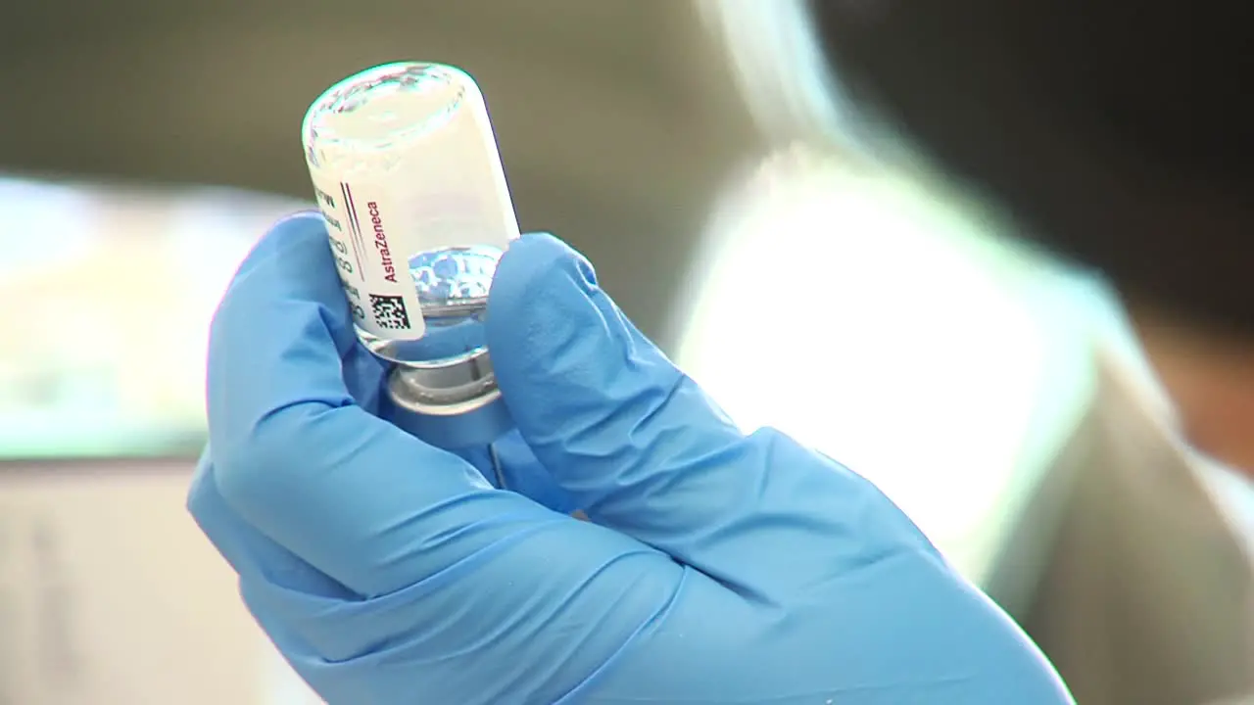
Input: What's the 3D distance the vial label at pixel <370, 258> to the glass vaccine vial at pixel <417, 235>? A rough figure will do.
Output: About 7 millimeters, straight-line.
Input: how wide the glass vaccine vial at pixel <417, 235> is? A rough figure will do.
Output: Looks like 23 millimeters.
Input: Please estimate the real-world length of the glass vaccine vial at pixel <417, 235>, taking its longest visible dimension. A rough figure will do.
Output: It comes to about 48 millimeters.
